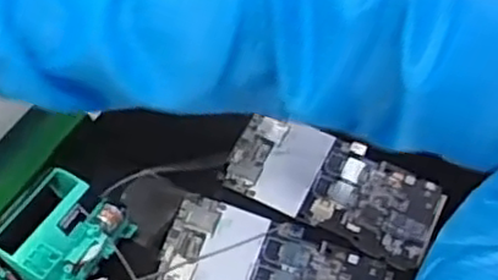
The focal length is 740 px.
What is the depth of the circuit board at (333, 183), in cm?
46.4
